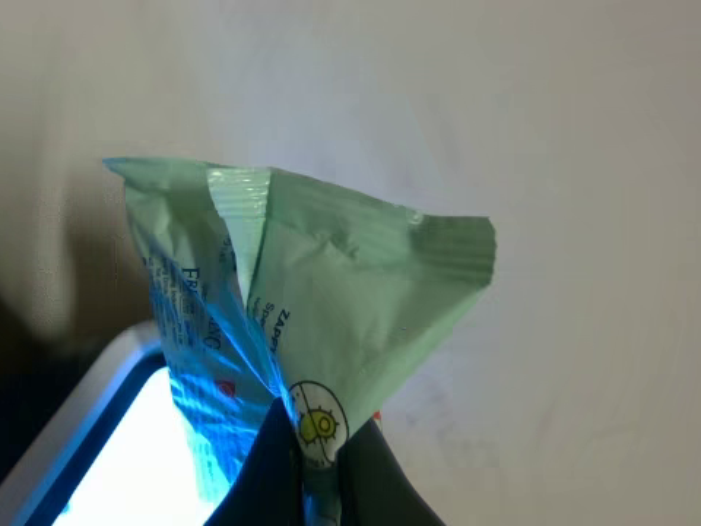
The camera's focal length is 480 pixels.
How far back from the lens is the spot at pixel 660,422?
0.216 metres.
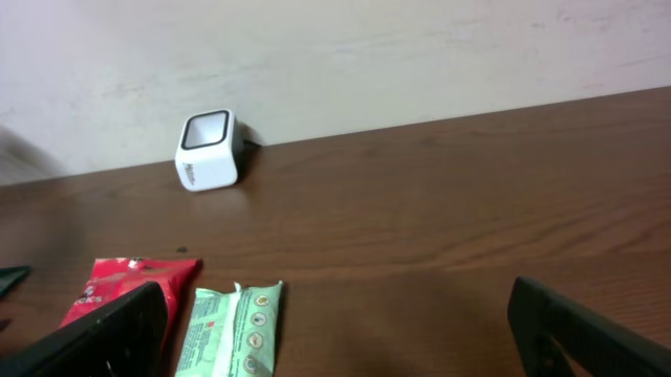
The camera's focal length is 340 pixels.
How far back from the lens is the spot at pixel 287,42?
0.540 metres.
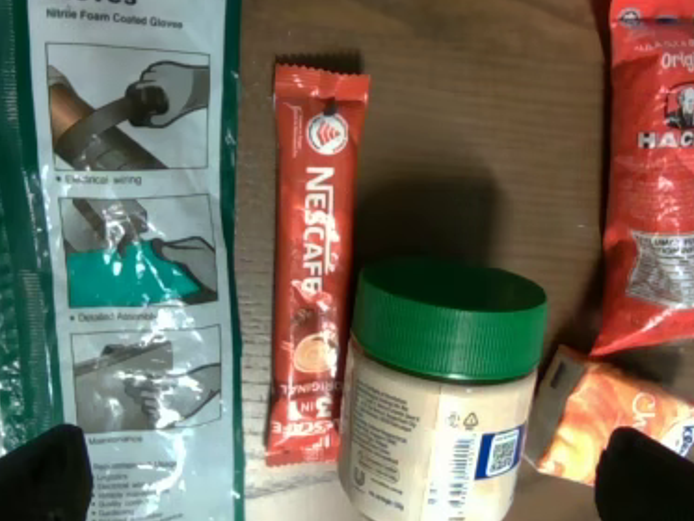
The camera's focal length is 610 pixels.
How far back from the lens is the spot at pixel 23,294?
0.198 metres.
